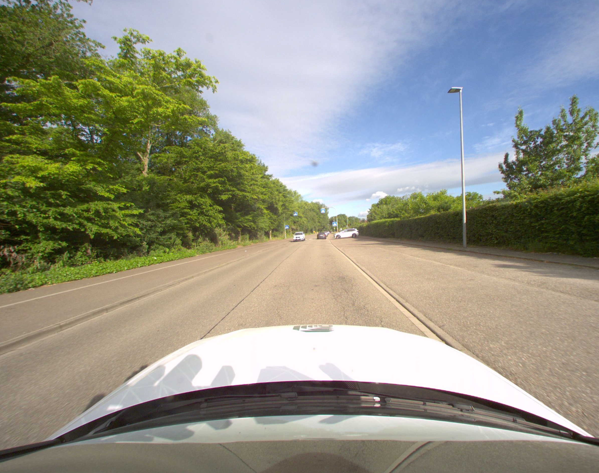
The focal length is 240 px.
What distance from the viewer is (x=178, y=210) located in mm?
18921

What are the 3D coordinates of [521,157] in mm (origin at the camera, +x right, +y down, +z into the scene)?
(10725, -3764, 11260)

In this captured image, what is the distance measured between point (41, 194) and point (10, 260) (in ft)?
11.4

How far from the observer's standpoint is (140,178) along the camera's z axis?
20.6m

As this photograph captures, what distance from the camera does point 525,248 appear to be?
9.70 metres

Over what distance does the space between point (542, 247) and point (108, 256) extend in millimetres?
21705

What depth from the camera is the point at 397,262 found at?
32.0 feet

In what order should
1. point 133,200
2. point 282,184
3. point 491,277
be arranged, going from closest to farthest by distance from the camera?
1. point 491,277
2. point 133,200
3. point 282,184

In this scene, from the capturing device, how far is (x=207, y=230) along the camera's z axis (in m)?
23.3

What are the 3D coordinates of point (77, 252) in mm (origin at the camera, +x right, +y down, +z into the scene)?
(-9428, 676, 10832)

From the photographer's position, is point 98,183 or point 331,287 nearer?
point 331,287

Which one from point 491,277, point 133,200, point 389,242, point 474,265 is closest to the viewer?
point 491,277

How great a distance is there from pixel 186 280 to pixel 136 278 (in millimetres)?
1820

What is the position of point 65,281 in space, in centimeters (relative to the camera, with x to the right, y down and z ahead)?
(-815, 153, 889)

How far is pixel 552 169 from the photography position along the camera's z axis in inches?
432

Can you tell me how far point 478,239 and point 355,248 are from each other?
744cm

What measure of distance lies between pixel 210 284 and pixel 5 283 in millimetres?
5840

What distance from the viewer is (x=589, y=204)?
7377mm

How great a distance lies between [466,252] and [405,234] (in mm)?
14038

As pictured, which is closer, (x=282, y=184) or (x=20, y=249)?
(x=20, y=249)

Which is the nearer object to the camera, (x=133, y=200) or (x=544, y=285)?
(x=544, y=285)

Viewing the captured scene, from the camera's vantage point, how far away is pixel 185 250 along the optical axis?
18085mm

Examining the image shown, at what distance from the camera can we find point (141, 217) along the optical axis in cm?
1505
